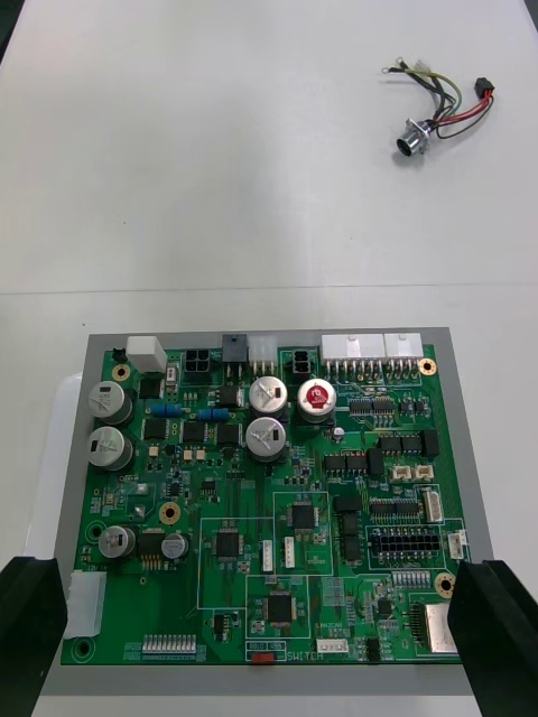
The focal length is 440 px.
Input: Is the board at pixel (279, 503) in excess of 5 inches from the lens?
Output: Yes.
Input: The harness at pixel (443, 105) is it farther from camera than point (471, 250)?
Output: Yes.
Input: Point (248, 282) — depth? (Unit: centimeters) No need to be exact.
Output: 42 centimeters or so.
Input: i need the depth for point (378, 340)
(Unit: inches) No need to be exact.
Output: Maybe 9 inches.
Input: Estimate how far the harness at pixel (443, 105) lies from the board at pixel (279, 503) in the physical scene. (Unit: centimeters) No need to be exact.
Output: approx 53 centimeters
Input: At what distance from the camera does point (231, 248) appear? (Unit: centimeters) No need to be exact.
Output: The depth is 44 centimeters.
